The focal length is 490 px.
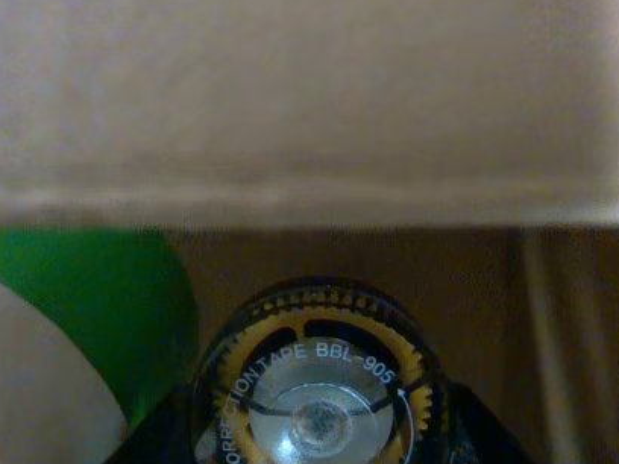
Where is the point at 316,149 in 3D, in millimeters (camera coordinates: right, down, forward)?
(2, -21, 123)

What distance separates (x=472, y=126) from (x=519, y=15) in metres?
0.026

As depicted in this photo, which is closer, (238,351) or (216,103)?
(238,351)

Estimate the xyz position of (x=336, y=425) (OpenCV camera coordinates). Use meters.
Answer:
(0.005, 0.033, 0.083)

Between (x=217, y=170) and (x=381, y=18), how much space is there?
0.178ft

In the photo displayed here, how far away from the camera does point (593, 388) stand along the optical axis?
0.134m

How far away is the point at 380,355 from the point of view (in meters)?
0.085

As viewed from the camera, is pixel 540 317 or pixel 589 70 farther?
pixel 540 317

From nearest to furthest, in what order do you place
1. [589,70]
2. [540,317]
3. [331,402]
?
[331,402], [589,70], [540,317]

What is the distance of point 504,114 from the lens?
114mm

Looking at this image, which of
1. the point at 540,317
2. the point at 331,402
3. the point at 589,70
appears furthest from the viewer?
the point at 540,317

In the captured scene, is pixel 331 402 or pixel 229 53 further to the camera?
pixel 229 53

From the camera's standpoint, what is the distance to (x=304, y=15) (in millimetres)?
114

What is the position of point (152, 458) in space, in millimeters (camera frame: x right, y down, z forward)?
(-20, 30, 65)

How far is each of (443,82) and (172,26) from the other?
0.217ft

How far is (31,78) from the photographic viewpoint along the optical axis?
0.127m

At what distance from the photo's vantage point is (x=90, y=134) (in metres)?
0.129

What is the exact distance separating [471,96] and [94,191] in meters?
0.100

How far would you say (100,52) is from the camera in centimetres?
12.3

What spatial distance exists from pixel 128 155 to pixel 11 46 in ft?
0.129

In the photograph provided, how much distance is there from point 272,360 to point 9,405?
0.165 ft

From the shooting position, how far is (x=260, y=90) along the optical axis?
0.120 metres

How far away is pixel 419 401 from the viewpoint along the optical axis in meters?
0.082
